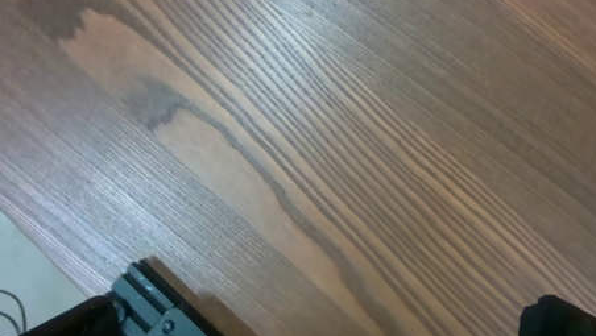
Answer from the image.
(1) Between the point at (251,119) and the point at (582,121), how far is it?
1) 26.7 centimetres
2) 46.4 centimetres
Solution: 1
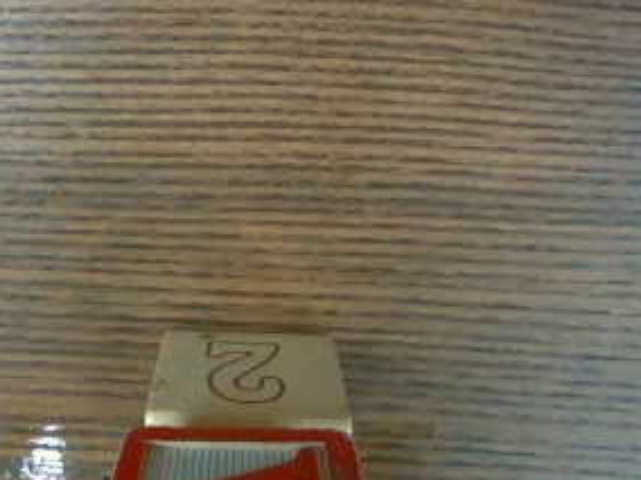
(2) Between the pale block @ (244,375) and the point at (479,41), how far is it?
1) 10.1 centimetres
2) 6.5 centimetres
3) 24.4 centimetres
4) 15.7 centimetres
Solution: 2
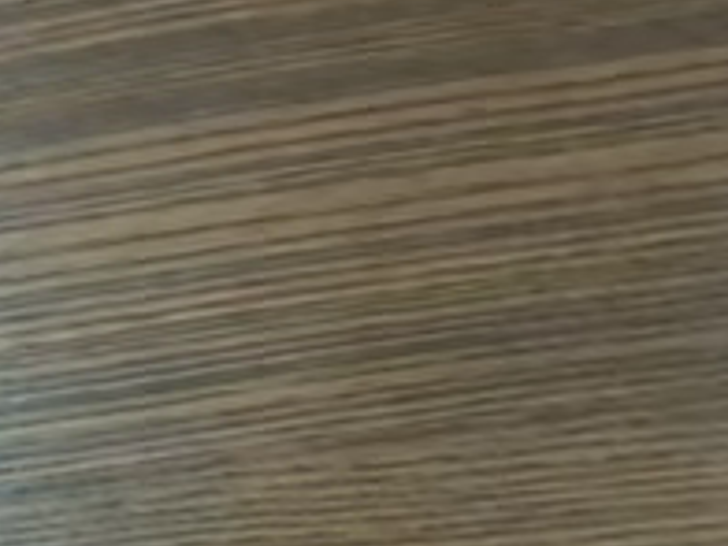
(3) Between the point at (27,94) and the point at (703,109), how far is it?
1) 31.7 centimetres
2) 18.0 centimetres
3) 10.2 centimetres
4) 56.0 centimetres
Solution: 3
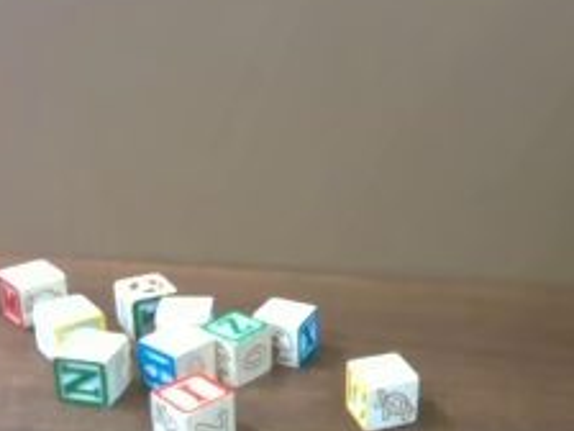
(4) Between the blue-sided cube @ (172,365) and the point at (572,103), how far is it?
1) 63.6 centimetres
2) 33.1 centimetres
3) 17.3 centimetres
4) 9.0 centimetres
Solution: 2
